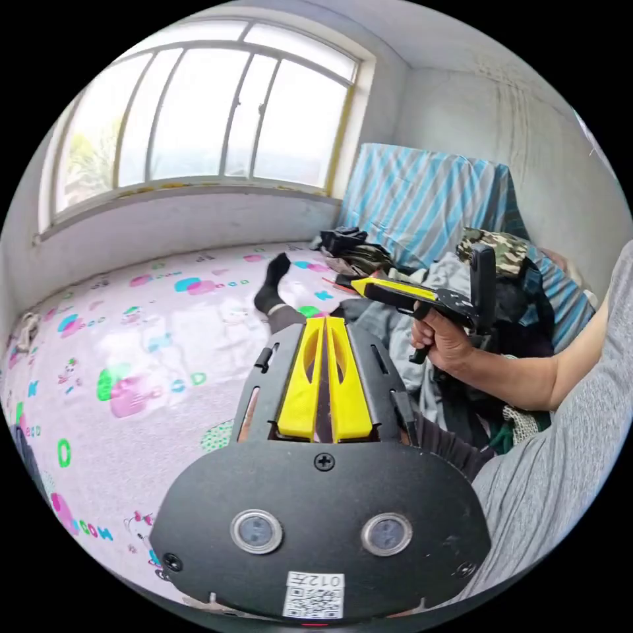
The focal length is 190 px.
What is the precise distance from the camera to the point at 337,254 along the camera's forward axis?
1028 millimetres

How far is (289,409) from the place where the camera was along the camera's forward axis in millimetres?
68

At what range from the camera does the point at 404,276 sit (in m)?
0.923

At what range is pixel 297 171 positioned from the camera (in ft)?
3.732

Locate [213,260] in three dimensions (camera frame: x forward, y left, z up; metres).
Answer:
(0.801, 0.527, 0.305)

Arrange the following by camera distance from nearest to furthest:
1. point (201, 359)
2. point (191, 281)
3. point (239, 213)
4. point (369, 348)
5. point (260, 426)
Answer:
point (260, 426)
point (369, 348)
point (201, 359)
point (191, 281)
point (239, 213)

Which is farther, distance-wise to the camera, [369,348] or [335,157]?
[335,157]

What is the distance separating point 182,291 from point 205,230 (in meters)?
0.574

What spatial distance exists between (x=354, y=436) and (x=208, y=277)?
0.783 meters

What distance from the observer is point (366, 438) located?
61 millimetres

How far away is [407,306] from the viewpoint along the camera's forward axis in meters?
0.208

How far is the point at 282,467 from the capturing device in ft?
0.147

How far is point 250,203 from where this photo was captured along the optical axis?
944mm

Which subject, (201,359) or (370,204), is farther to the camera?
(370,204)

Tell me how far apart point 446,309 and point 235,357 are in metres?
0.404

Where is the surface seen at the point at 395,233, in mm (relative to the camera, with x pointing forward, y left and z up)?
(1037, -479, 556)

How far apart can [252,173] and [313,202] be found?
48.6 cm

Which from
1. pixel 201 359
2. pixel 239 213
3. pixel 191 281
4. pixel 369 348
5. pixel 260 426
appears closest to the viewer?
pixel 260 426

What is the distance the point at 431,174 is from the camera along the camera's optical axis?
731 millimetres

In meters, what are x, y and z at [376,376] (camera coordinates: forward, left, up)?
(0.081, -0.026, -0.025)

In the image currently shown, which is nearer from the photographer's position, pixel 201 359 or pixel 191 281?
pixel 201 359

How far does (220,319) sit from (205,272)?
0.353m

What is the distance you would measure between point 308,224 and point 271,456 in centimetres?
145.6
